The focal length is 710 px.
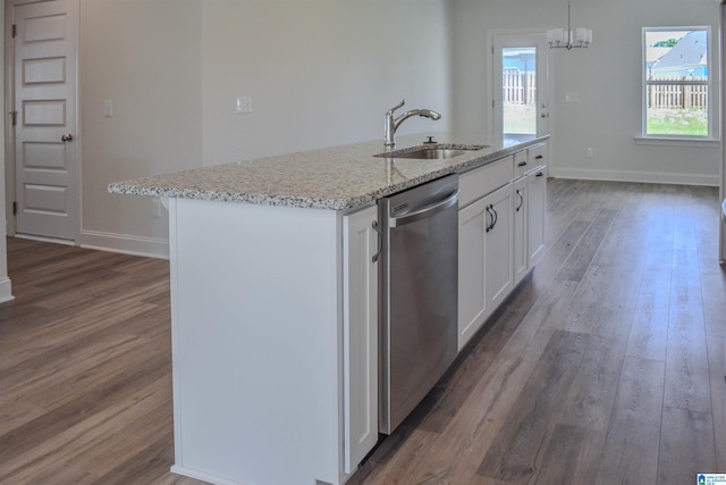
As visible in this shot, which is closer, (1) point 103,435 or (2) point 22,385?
(1) point 103,435

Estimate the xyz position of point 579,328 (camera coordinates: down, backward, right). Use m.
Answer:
(0.42, -3.49, 1.06)

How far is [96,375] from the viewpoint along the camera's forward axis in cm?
291

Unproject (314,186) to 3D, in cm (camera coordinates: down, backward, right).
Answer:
(-16, -206, -14)

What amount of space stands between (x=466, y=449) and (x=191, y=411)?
87 centimetres

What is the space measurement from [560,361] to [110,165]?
3.71 metres

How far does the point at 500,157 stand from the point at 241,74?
7.80 feet

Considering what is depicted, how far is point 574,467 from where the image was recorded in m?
2.14

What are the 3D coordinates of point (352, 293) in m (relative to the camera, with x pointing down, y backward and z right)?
(0.14, -1.92, -0.03)

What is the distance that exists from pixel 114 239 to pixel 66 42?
1.54 m

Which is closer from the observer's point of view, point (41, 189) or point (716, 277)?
point (716, 277)

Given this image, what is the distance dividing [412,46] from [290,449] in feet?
22.5

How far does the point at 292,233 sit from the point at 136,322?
2.01 m

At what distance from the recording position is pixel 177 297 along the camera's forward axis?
6.94 ft

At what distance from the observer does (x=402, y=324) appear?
224cm

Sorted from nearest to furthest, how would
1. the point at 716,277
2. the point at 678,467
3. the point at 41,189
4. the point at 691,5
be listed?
1. the point at 678,467
2. the point at 716,277
3. the point at 41,189
4. the point at 691,5

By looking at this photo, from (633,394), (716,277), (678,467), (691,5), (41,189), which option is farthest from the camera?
(691,5)

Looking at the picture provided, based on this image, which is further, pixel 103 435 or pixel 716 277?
pixel 716 277

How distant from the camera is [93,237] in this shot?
551 centimetres

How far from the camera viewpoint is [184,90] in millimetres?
4852

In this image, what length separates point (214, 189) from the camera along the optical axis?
6.60 ft

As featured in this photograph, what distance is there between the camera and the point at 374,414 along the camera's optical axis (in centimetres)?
213

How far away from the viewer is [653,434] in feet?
7.70
